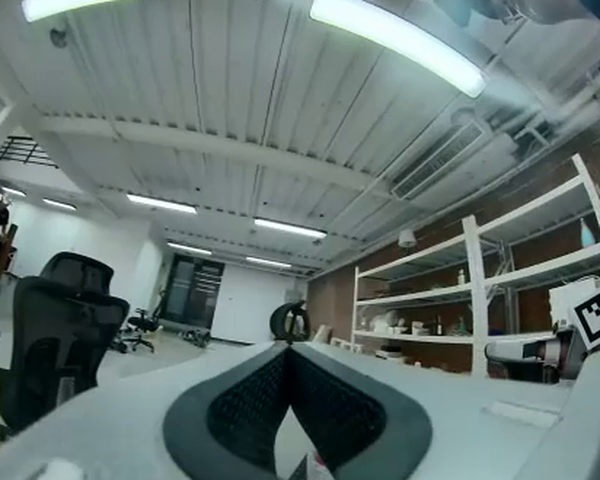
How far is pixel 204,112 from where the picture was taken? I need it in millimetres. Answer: 1872 mm
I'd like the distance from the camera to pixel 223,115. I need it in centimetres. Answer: 191.0 cm
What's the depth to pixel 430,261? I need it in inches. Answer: 89.1 in
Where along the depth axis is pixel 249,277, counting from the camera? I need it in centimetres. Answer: 557.5 cm
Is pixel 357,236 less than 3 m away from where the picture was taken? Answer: No
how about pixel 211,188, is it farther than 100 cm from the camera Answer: Yes
